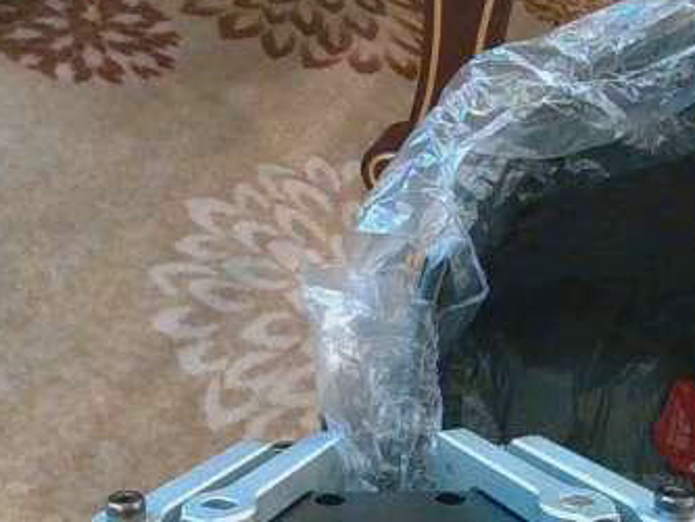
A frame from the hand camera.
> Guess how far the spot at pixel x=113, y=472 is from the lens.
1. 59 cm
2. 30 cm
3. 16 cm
1
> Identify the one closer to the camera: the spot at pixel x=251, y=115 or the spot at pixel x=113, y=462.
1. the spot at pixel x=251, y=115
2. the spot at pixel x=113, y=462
2
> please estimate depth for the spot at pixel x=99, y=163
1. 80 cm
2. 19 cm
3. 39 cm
1
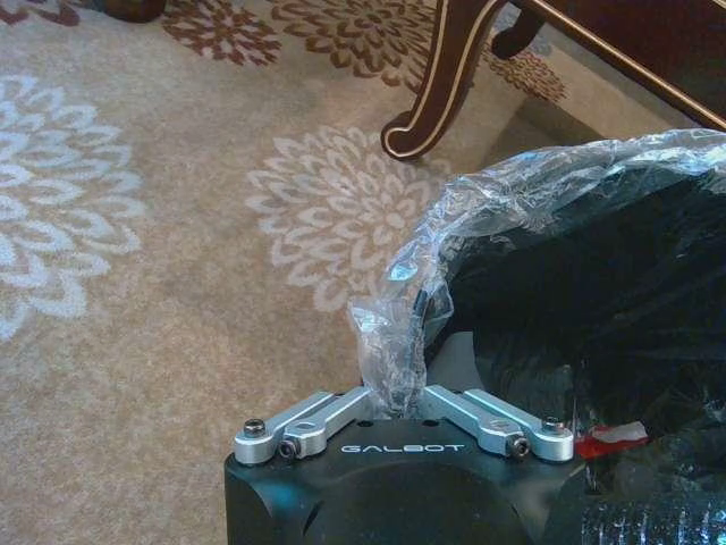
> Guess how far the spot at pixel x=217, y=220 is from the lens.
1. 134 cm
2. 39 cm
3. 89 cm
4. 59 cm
4
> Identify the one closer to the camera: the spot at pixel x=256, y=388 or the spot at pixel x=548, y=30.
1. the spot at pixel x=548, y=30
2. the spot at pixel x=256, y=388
2
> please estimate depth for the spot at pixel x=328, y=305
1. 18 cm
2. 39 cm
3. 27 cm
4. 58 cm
4
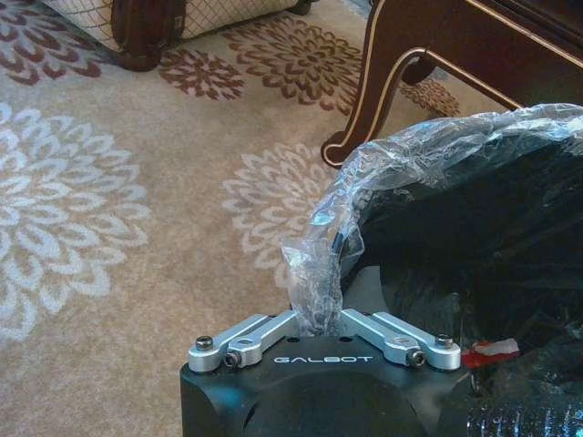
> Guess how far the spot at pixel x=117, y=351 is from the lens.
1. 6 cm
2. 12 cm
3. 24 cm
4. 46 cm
4
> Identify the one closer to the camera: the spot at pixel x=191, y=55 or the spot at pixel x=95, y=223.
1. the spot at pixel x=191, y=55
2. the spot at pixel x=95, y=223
2
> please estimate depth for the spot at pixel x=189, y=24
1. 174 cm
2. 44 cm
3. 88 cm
3
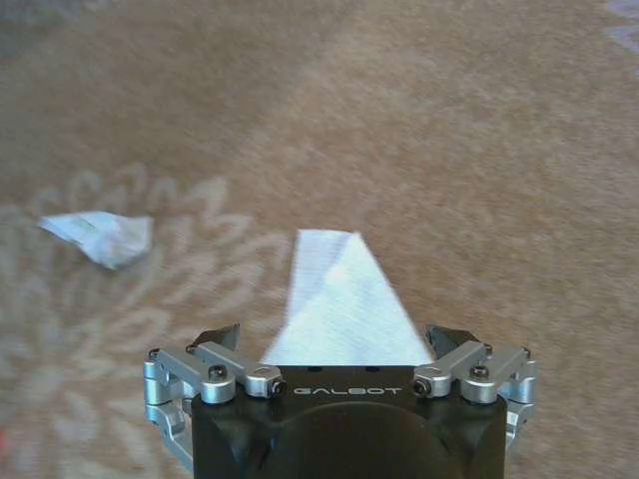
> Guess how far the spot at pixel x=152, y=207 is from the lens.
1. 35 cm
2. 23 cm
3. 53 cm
1
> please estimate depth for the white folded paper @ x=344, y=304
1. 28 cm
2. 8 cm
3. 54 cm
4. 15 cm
1
